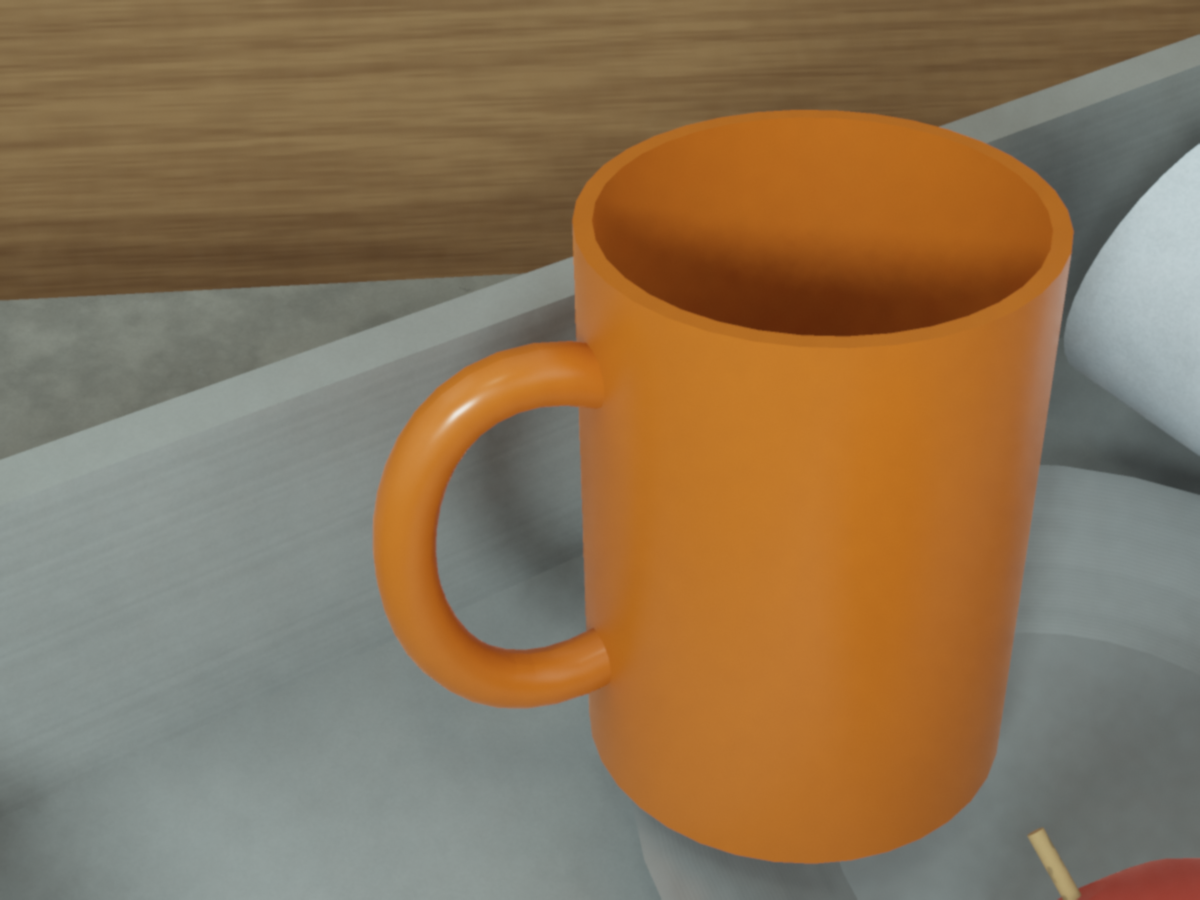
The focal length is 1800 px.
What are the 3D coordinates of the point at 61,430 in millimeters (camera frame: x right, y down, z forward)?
(-126, -5, 421)

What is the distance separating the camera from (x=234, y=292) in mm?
467

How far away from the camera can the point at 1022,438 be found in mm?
269

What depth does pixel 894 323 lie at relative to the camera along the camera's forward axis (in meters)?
0.320

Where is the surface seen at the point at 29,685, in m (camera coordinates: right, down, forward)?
(-0.101, 0.042, 0.317)

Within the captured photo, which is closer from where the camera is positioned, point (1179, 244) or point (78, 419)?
point (1179, 244)

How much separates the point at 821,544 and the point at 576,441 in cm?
11.5

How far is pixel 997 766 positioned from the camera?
1.147 ft

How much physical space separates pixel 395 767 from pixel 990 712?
11.4 centimetres

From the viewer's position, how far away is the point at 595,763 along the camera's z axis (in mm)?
350

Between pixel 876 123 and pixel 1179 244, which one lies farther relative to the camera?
pixel 1179 244

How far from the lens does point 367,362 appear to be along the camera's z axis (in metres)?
0.325

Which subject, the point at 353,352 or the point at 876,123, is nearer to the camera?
the point at 876,123

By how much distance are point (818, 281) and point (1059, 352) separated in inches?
6.38

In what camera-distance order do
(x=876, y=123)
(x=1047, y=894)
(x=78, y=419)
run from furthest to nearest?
1. (x=78, y=419)
2. (x=1047, y=894)
3. (x=876, y=123)

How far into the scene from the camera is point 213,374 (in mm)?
440

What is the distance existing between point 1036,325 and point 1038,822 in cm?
12.2

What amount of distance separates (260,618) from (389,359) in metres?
0.058

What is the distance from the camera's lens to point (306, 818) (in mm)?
336

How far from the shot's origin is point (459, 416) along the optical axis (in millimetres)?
266

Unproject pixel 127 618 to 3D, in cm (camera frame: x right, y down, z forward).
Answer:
(-8.5, 3.0, 32.2)

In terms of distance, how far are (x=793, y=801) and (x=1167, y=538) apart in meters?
0.135

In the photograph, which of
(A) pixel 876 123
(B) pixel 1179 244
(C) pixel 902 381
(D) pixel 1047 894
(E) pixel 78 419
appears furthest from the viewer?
(E) pixel 78 419
